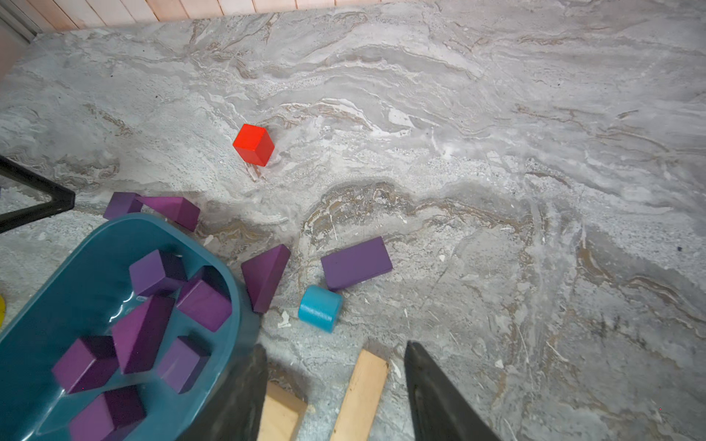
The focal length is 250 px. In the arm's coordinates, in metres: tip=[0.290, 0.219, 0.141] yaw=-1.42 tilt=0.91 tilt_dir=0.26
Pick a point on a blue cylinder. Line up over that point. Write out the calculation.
Blue cylinder: at (320, 308)
Spot straight below the gripper: (360, 350)
Error right in the image ~ -0.031 m
Error up in the image ~ 0.029 m
Image right, in the arm's axes = (cos(yaw), sin(yaw)) = (cos(-1.42), sin(-1.42)) = (0.150, -0.989)
Image up, in the arm's axes = (-sin(yaw), cos(yaw)) = (0.989, 0.150)
Move = error right * image right + error up * image up = -0.031 * (0.150, -0.989) + 0.029 * (0.989, 0.150) = (0.024, 0.035) m
Target = tip + move = (0.290, 0.219) + (0.024, 0.035) = (0.314, 0.254) m
Length of the move = sqrt(0.024**2 + 0.035**2) = 0.042 m
Lined up before the move (within 0.02 m)? 0.042 >= 0.02, so no
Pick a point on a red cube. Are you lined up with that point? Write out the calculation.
Red cube: at (253, 146)
Spot straight below the gripper: (360, 350)
Error right in the image ~ -0.110 m
Error up in the image ~ 0.187 m
Image right, in the arm's axes = (cos(yaw), sin(yaw)) = (cos(-1.42), sin(-1.42)) = (0.150, -0.989)
Image up, in the arm's axes = (-sin(yaw), cos(yaw)) = (0.989, 0.150)
Move = error right * image right + error up * image up = -0.110 * (0.150, -0.989) + 0.187 * (0.989, 0.150) = (0.168, 0.137) m
Target = tip + move = (0.290, 0.219) + (0.168, 0.137) = (0.458, 0.356) m
Length of the move = sqrt(0.168**2 + 0.137**2) = 0.217 m
Lined up (within 0.02 m)? 0.217 >= 0.02, so no
